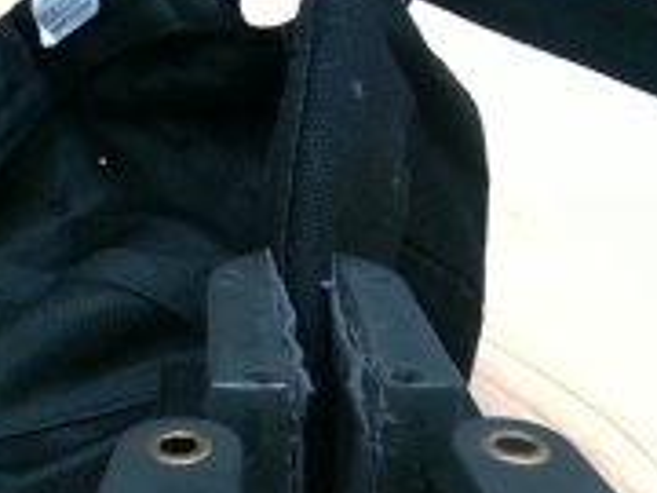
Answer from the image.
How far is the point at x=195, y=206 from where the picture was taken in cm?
23.0 cm
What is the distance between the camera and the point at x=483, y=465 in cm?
7.0 cm
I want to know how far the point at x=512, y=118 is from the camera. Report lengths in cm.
32.8 cm
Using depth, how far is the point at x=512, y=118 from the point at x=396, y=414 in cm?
26.7 cm
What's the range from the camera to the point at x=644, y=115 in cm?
33.9 cm
